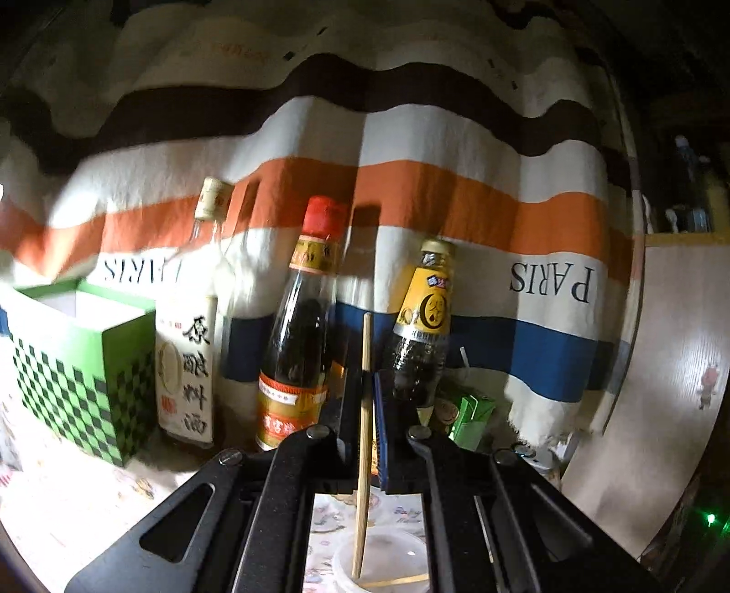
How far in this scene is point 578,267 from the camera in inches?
8.01

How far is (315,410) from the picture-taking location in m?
0.233

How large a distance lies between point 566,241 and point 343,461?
0.885 ft

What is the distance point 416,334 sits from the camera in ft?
0.750

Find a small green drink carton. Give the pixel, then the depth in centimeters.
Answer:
[472, 418], 24.9 centimeters

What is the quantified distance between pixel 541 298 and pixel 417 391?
0.167 metres

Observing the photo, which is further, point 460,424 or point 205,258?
point 460,424

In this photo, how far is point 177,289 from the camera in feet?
0.624

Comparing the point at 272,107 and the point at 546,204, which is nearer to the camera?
the point at 272,107

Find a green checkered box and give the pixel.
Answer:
[91,378]

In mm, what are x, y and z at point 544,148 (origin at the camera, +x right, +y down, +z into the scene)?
(218, -187, 246)

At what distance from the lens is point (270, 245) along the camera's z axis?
0.742 ft

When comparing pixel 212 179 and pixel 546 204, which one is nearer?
pixel 212 179

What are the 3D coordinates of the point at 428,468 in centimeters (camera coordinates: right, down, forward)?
(1.7, 4.2, 6.2)

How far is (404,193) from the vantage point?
0.232 m

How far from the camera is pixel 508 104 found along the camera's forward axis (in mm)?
247

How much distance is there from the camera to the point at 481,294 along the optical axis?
28.6 centimetres

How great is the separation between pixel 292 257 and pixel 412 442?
0.616ft

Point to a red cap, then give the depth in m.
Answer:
(324, 217), 0.218 m

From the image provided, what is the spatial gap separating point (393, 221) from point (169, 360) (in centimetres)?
22.9

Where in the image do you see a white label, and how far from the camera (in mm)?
(187, 356), 195 mm

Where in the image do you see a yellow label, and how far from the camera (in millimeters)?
(421, 337), 228 millimeters

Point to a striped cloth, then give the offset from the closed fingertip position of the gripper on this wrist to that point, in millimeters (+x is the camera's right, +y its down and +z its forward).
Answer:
(456, 151), offset (91, -183, 101)
